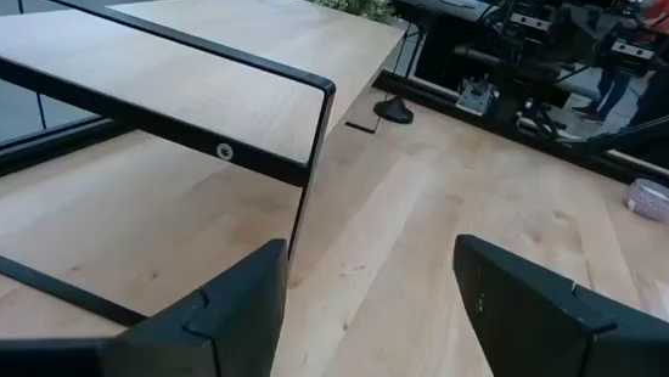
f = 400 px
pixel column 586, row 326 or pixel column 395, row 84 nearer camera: Pixel column 586, row 326
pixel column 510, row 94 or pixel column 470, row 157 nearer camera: Pixel column 470, row 157
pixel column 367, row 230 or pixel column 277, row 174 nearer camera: Pixel column 277, row 174
